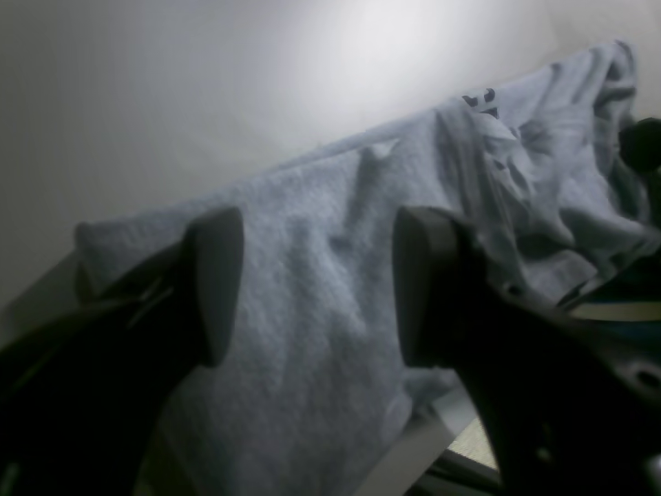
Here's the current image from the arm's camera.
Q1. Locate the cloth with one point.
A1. (309, 373)

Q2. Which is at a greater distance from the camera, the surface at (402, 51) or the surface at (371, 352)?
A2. Of the surface at (402, 51) and the surface at (371, 352), the camera is farther from the surface at (402, 51).

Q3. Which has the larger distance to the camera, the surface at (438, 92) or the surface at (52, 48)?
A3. Given the surface at (438, 92) and the surface at (52, 48), the farther one from the lens is the surface at (438, 92).

